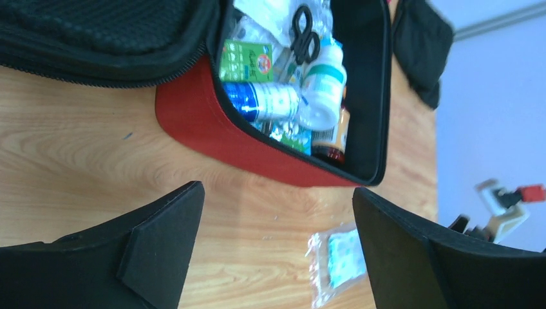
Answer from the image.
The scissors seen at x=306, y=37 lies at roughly 0.286 m from the camera.
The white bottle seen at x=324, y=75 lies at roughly 0.280 m from the camera.
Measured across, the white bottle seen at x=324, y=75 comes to 0.041 m.
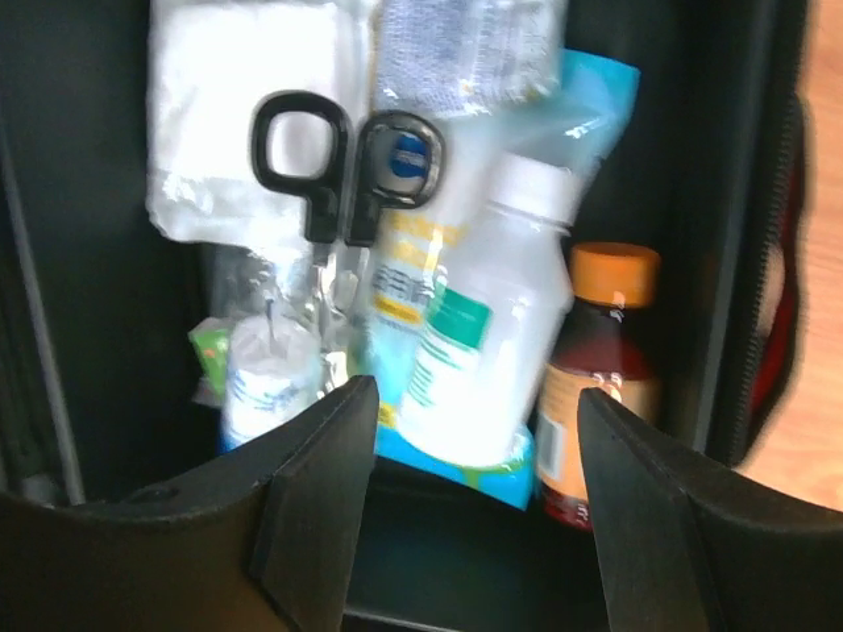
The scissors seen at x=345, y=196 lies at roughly 0.202 m from the camera.
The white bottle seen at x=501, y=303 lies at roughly 0.174 m from the camera.
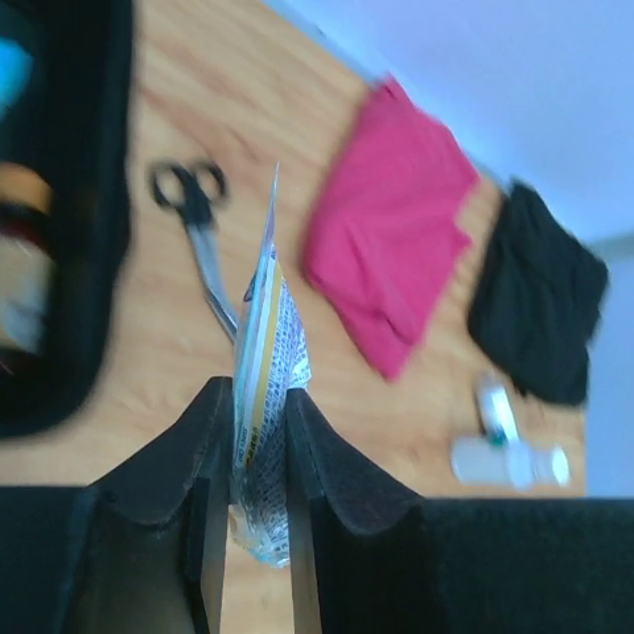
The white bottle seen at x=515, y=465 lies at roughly 0.523 m from the camera.
